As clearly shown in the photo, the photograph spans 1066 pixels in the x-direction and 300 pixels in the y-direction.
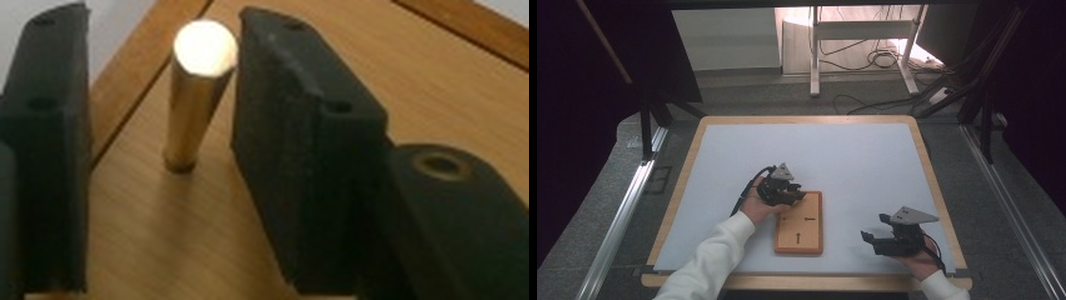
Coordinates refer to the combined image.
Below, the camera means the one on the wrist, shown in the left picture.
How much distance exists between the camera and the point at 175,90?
0.08 meters

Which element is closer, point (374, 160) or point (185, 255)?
point (374, 160)

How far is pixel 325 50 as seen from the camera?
92mm

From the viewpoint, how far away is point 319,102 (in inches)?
3.10

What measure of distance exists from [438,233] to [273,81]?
0.03 m

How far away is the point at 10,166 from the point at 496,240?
0.160 feet

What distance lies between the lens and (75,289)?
78 mm

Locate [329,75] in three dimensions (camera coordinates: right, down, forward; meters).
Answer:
(0.008, -0.009, 0.085)

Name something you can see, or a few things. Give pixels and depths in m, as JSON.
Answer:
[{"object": "small brass peg", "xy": [199, 93], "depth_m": 0.078}]

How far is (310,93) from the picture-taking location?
0.08m

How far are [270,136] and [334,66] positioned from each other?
0.01m

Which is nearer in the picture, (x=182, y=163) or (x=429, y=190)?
(x=429, y=190)

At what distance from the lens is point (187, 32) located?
0.08 metres

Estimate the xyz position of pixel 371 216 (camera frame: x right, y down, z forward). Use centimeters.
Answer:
(1.2, 0.7, 8.1)

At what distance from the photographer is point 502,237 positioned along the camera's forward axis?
0.229 feet

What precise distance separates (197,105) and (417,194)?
26mm

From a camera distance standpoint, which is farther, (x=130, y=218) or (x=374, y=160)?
(x=130, y=218)

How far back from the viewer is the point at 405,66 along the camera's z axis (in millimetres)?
132
